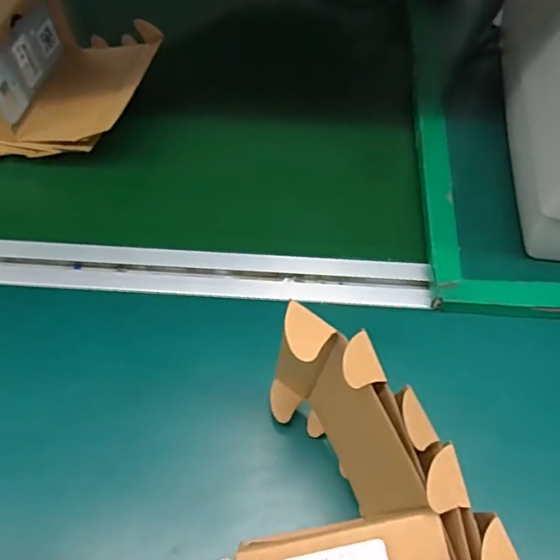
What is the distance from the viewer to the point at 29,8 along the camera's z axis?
1.521 ft

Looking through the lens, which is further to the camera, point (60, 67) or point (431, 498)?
point (60, 67)

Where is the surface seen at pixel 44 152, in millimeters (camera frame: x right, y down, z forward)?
(-196, -106, 456)

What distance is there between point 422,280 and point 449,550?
0.840 feet

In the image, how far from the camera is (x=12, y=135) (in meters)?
0.471

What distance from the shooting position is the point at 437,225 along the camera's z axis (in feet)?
1.386

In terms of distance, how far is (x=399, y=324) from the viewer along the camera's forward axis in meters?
0.406

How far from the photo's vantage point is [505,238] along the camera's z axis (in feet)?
1.431

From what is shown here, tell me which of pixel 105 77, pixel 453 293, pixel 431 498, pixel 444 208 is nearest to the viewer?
pixel 431 498

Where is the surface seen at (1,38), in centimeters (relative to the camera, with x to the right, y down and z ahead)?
(-22.1, -19.1, 43.9)

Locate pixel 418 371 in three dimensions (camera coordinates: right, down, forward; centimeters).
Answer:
(10.6, 7.0, 40.6)

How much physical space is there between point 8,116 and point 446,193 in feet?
1.215

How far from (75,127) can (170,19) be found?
1.228 feet

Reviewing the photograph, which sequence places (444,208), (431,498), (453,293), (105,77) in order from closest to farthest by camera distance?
(431,498) < (453,293) < (444,208) < (105,77)

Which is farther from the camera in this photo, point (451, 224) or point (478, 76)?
point (478, 76)

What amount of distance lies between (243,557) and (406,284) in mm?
278

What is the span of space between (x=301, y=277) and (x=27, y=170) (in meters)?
0.260

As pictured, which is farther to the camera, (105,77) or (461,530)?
(105,77)

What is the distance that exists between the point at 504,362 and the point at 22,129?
0.440 m

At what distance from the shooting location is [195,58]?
0.780 m

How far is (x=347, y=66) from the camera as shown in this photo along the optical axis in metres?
0.824

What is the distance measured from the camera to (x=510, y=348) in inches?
15.35

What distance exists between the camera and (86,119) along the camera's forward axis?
457 mm
